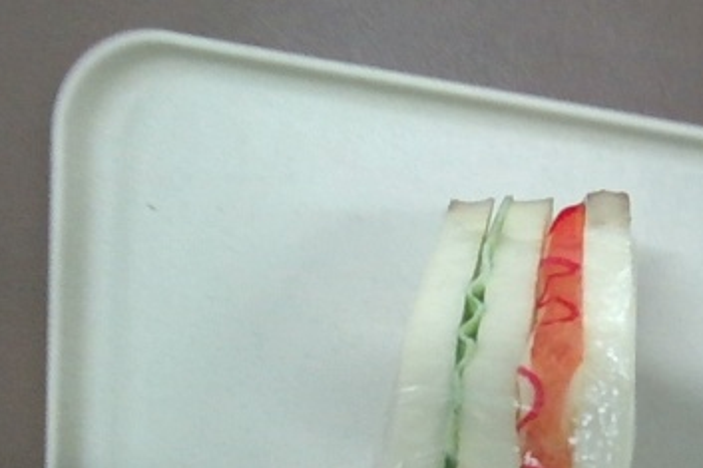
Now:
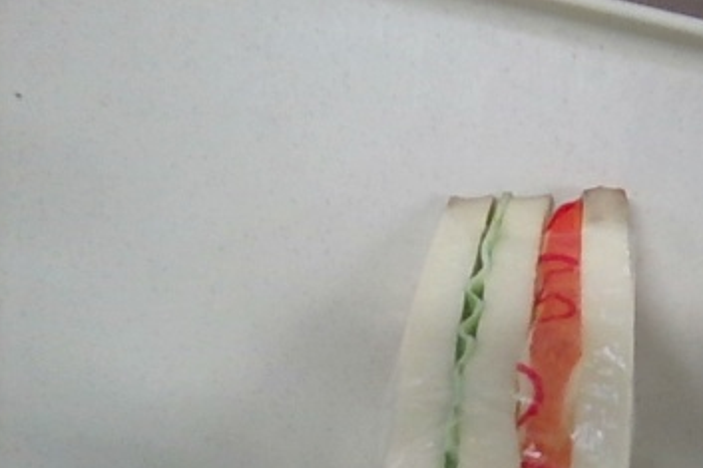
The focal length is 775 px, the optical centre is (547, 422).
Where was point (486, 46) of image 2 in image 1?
[529, 152]
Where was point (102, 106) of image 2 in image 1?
[219, 212]
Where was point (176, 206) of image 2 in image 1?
[278, 288]
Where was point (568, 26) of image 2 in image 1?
[593, 134]
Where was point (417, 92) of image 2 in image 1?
[474, 190]
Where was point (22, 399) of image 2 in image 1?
[146, 453]
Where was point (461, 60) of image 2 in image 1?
[509, 164]
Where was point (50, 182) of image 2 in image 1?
[175, 274]
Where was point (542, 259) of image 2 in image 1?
moved
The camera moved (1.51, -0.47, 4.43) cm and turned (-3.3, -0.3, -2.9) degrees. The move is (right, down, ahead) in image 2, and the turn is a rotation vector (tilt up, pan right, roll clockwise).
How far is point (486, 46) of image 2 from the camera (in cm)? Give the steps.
In image 1: (529, 152)
Lens distortion: small
Corrected for the turn = (529, 152) rotated by (3.3, 0.3, 2.9) degrees = (548, 100)
Parallax in x = 548 - 486 = 62 px
Pixels from centre = 548 - 547 = 1 px
Depth = (focal length * move right - pixels from centre * move ahead) / parallax = (775 * 1.51 - 1 * 4.43) / 62 = (1170.25 - 4.43) / 62 = 1165.82 / 62 = 18.8 cm
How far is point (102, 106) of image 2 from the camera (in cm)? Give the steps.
In image 1: (219, 212)
Lens distortion: small
Corrected for the turn = (219, 212) rotated by (3.3, 0.3, 2.9) degrees = (230, 147)
Parallax in x = 230 - 102 = 128 px
Pixels from centre = 230 - 547 = -317 px
Depth = (focal length * move right - pixels from centre * move ahead) / parallax = (775 * 1.51 - (-317) * 4.43) / 128 = (1170.25 - (-1404.31)) / 128 = 2574.56 / 128 = 20.1 cm
